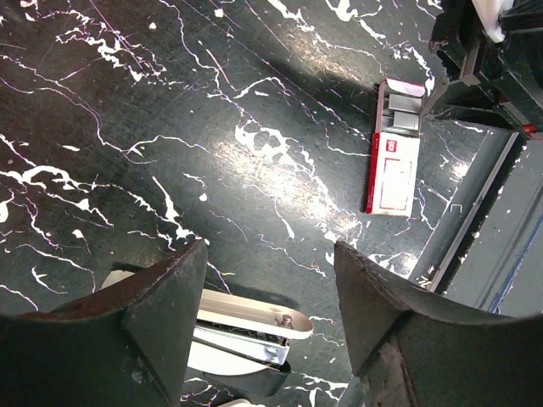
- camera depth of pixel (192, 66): 9.4 in.
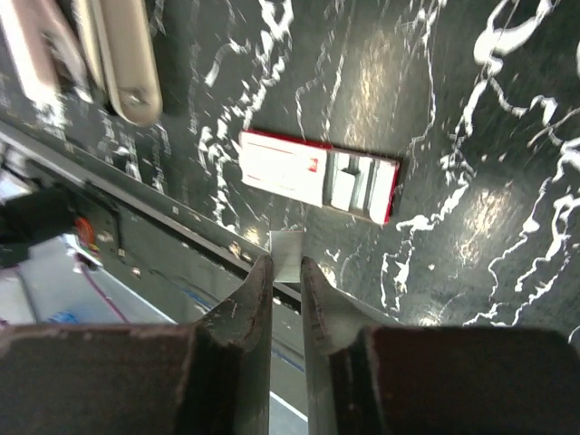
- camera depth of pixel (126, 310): 19.2 in.
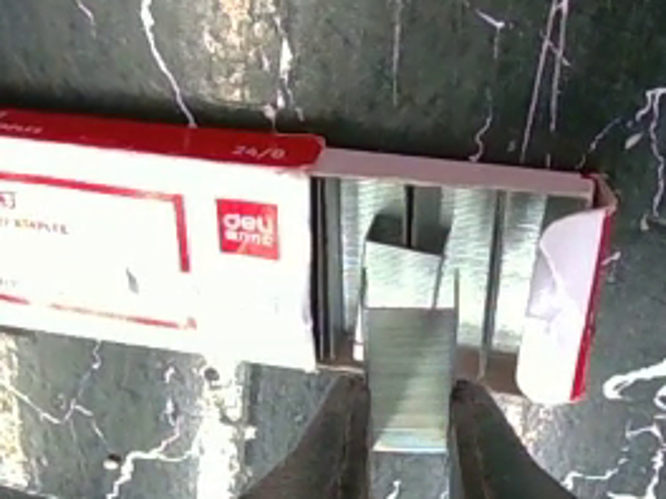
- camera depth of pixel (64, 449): 8.5 in.
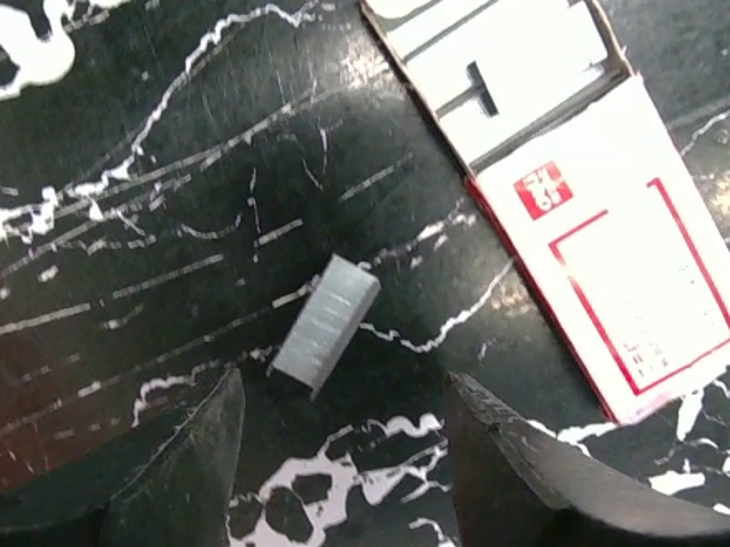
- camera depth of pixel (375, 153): 5.8 in.
